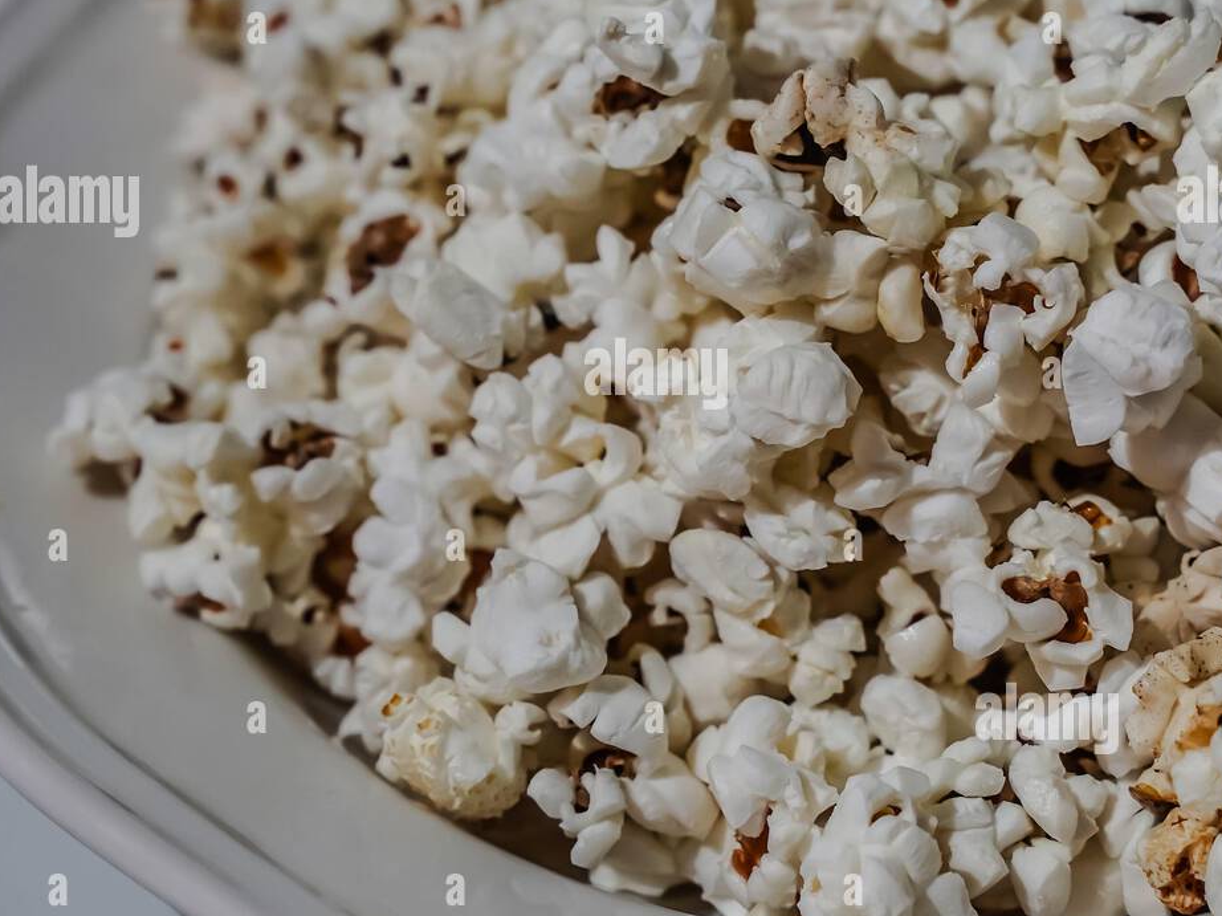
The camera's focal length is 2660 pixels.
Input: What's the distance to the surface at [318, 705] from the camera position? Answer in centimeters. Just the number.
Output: 41
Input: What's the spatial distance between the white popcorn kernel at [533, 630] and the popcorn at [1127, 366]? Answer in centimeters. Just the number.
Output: 9
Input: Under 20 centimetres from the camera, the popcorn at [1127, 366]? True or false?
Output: False
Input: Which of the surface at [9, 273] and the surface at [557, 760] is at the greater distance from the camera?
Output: surface at [9, 273]
